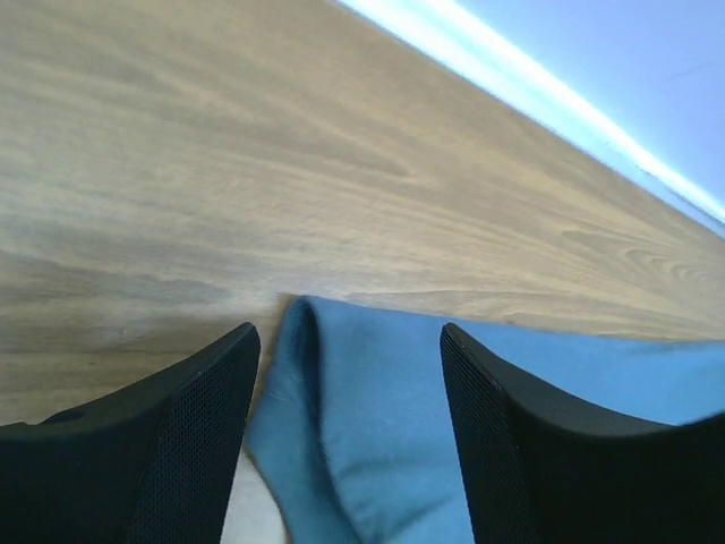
Q: The gripper tips — how far from the cloth at (x=351, y=442) in cm? Round it. Return JSON.
A: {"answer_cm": 8}
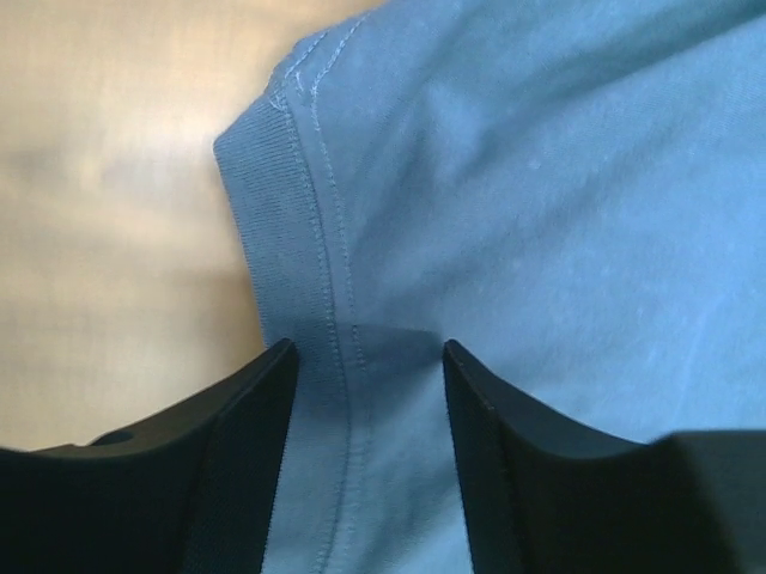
Q: The gripper tips — how far from the slate blue-grey t-shirt at (x=524, y=179) in cm? Round it. Return JSON.
A: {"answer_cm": 8}
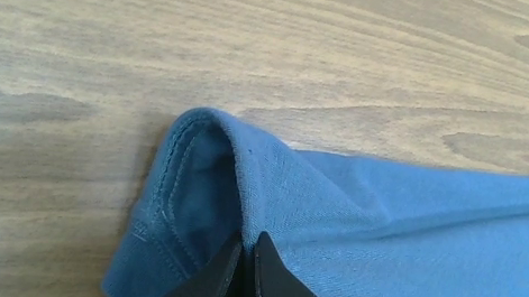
Q: The gripper tips — how far from the cloth at (x=388, y=239) in cm? Round it. Return JSON.
A: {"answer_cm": 9}
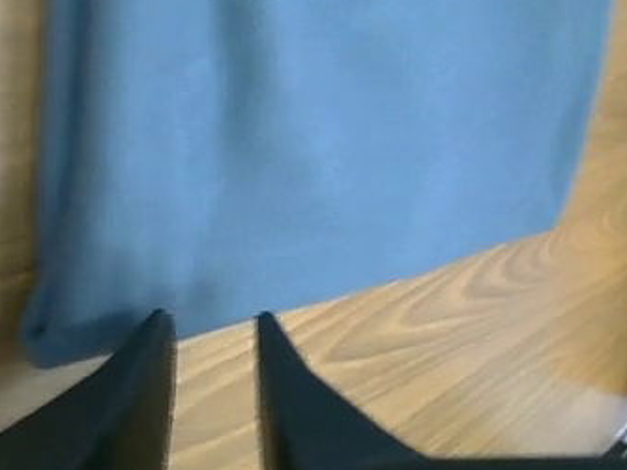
Q: The gripper tips — how far from the cloth at (x=330, y=6) in cm? Round it. Return JSON.
A: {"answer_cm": 9}
